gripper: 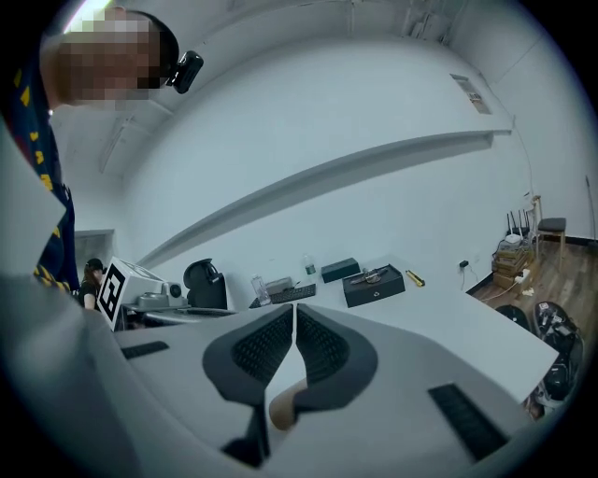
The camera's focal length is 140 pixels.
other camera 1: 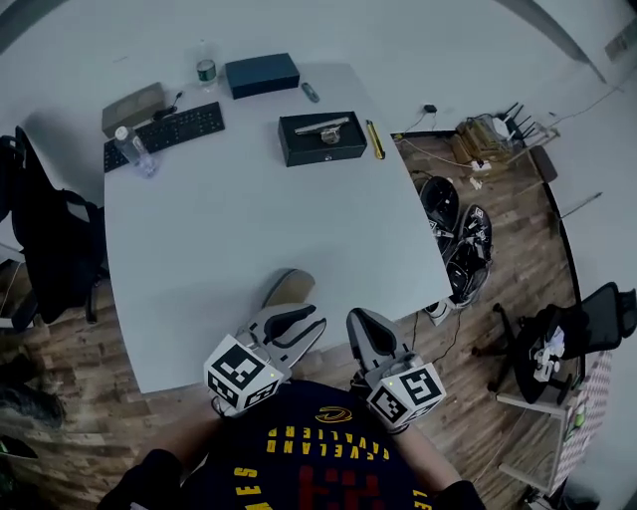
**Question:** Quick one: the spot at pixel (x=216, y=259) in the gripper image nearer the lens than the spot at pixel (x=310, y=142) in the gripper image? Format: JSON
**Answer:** {"result": false}

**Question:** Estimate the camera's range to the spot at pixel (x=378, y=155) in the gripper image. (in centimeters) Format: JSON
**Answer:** {"result_cm": 84.9}

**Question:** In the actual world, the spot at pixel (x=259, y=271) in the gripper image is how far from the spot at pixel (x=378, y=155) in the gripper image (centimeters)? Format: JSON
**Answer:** {"result_cm": 126.9}

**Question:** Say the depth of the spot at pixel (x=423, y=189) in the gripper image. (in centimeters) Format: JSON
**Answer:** {"result_cm": 81.9}

